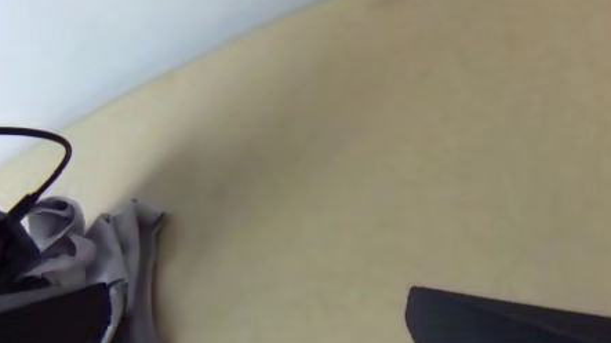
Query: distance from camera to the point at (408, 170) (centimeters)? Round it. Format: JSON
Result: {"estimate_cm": 38}
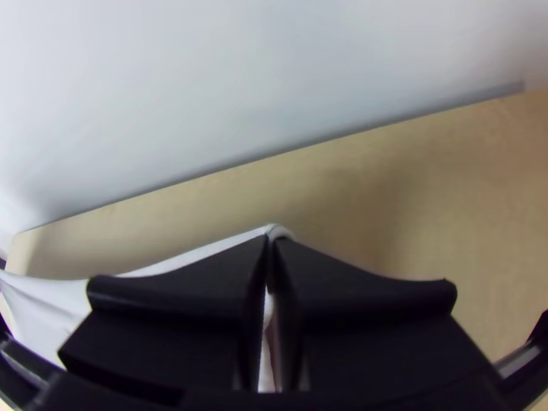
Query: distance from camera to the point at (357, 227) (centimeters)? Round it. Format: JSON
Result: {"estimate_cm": 19}
